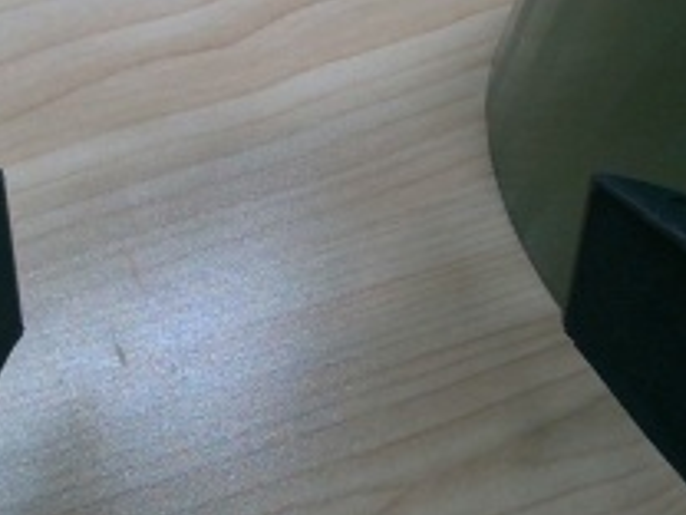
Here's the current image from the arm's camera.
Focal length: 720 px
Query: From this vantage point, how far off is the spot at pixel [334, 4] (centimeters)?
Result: approx. 18.4 cm
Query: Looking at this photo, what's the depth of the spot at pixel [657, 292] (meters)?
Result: approx. 0.092 m
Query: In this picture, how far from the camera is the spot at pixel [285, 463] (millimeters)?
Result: approx. 130 mm
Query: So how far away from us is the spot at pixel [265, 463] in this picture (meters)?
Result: approx. 0.130 m
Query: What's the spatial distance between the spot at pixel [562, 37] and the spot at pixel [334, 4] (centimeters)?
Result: approx. 6.9 cm
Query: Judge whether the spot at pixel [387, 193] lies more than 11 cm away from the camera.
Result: yes
